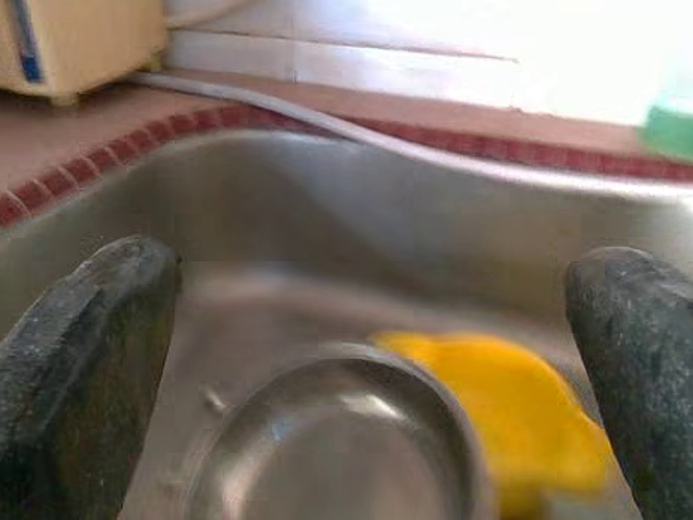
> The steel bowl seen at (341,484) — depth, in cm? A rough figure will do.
about 32 cm
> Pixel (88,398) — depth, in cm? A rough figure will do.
about 7 cm
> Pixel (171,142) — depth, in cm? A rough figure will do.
about 42 cm
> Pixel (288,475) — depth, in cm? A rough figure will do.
about 33 cm
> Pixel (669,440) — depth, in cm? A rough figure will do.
about 7 cm
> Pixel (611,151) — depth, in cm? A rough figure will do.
about 39 cm
